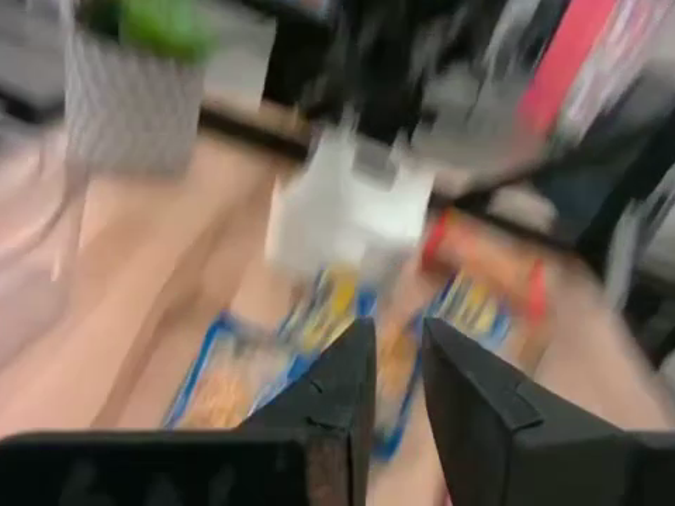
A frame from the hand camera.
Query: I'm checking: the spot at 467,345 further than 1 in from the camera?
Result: yes
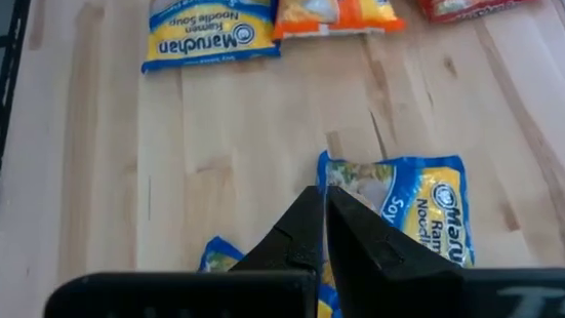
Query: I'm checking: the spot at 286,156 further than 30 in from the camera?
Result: no
